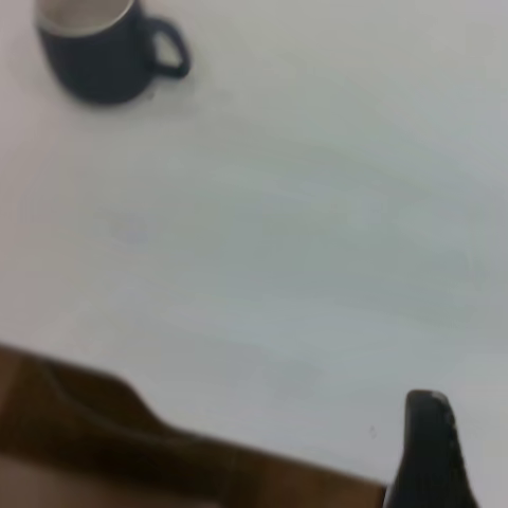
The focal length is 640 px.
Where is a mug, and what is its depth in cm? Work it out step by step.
Location: (103, 48)
Endpoints: (44, 52), (188, 52)
Apparent size = 188 - 44 = 144 px
Real size: about 11.7 cm
Distance = focal length * real size / apparent size = 640 * 11.7 / 144 = 52.0 cm
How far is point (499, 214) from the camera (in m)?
0.556
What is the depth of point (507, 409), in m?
0.485
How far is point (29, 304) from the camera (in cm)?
50.7
